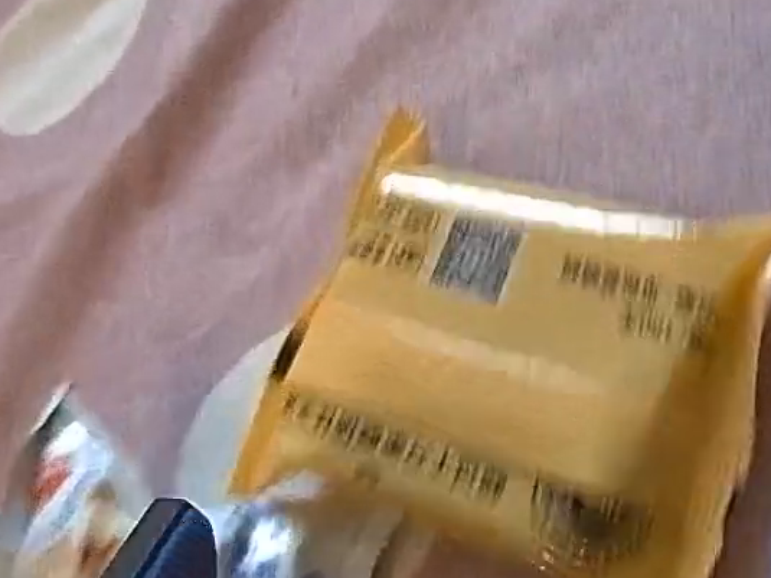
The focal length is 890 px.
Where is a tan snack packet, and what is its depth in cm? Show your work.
Position in the image: (526, 369)
Edge pixels: (325, 282), (749, 453)
Size in the image = sqrt((749 - 325)^2 + (453 - 282)^2) = 457 px
True size: about 7.8 cm
Distance from the camera = focal length * true size / size in the image = 890 * 7.8 / 457 = 15.2 cm
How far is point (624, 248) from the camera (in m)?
0.145
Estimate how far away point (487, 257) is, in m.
0.150
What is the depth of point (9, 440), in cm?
20.1
